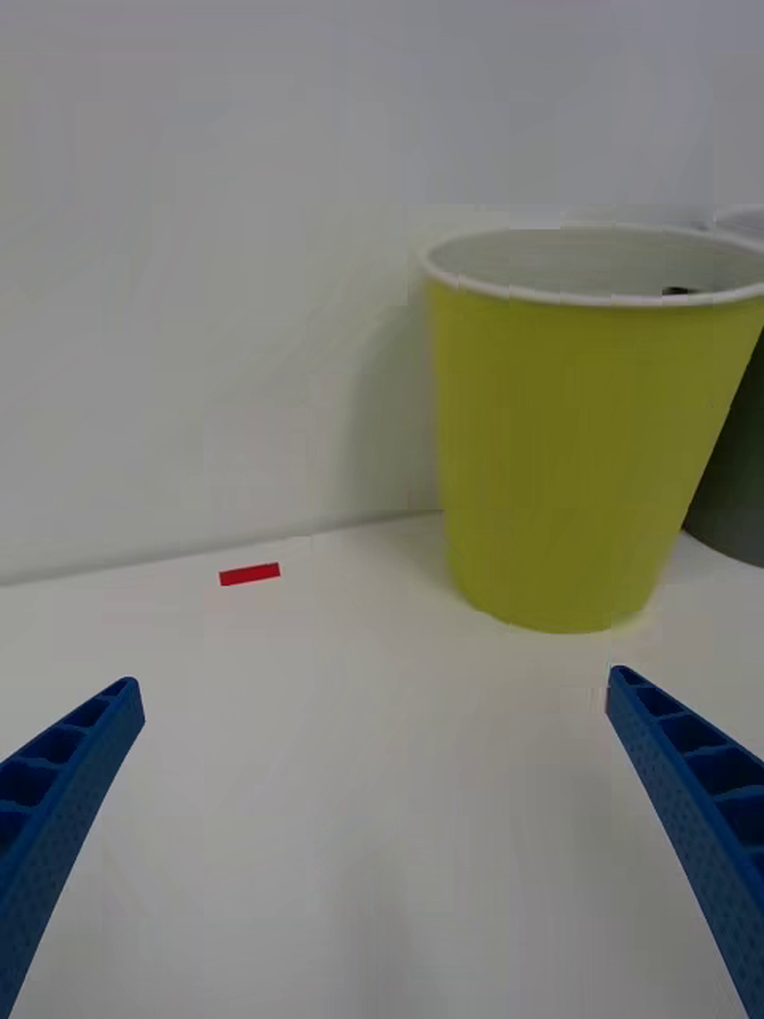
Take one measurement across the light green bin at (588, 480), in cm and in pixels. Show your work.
True size ≈ 28.0 cm
Edge pixels: (592, 226), (618, 625)
Size in the image = √((618 - 592)² + (625 - 226)²) = 400 px
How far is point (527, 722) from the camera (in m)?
0.362
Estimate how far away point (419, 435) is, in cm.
50.5
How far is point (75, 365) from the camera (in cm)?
40.2
